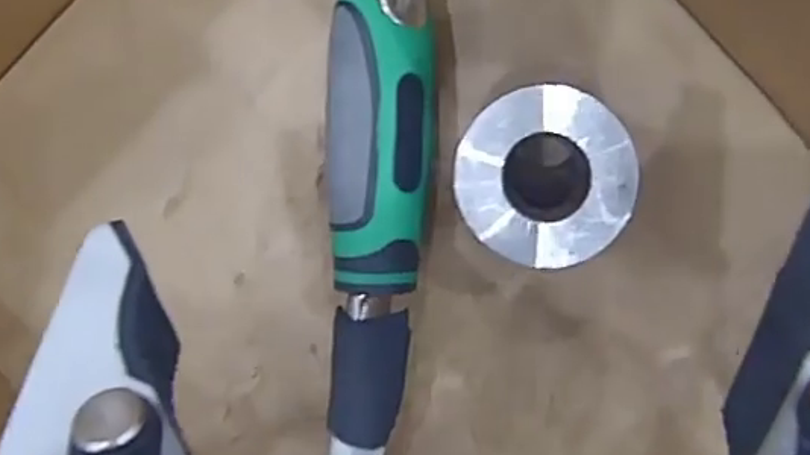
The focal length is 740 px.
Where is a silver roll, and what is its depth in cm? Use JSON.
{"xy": [543, 169], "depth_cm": 19.9}
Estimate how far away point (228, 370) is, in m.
0.215
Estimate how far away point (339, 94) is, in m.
0.179
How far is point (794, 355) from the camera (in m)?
0.088
